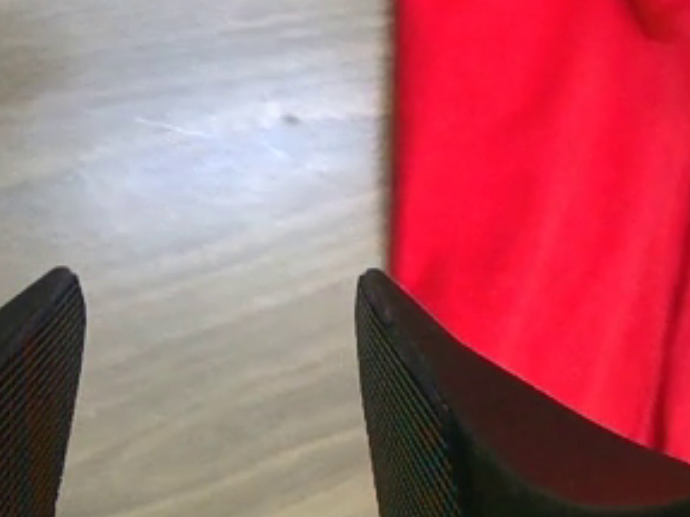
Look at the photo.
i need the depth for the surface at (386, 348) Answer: About 11.5 cm.
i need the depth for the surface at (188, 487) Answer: About 24.7 cm.
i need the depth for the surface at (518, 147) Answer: About 26.1 cm.
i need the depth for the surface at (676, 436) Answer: About 34.5 cm.
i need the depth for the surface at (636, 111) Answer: About 28.1 cm.
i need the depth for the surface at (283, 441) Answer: About 26.0 cm.
